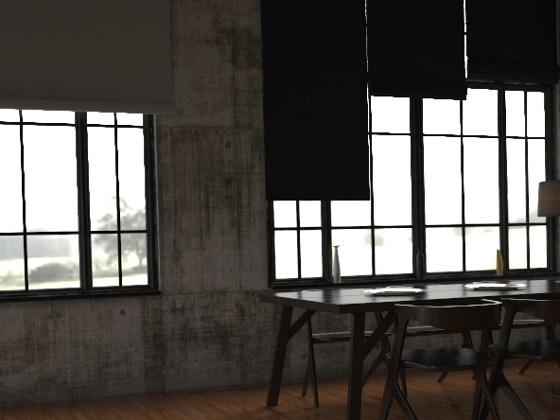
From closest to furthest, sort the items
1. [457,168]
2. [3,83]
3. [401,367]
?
[401,367] → [3,83] → [457,168]

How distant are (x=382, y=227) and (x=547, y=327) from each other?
2062 millimetres

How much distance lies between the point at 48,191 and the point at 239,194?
1892mm

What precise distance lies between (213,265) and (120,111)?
5.81 ft

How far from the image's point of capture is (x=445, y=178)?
31.7 ft

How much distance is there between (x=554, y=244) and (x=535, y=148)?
120 cm

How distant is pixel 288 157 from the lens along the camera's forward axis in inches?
349

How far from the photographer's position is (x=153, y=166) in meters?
8.40

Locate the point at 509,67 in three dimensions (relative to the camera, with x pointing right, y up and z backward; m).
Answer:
(2.68, 1.65, -9.91)

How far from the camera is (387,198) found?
370 inches

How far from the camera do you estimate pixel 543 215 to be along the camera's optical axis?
9317 mm

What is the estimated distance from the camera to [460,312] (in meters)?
5.61

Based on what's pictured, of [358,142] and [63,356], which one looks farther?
[358,142]

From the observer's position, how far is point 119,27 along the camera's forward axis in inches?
324

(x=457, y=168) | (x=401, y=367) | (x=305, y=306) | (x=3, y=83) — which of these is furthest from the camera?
(x=457, y=168)

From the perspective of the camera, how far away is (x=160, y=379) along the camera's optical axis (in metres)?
8.23

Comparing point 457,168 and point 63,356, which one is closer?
point 63,356

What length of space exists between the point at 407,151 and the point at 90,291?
12.6 ft

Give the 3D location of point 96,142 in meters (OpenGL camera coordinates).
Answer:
(-1.79, 0.65, -8.22)

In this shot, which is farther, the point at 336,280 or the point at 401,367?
the point at 336,280

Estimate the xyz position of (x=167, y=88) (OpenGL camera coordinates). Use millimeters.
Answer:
(-1103, 1191, -8360)

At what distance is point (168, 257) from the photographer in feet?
27.3

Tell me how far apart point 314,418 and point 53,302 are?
9.20 ft
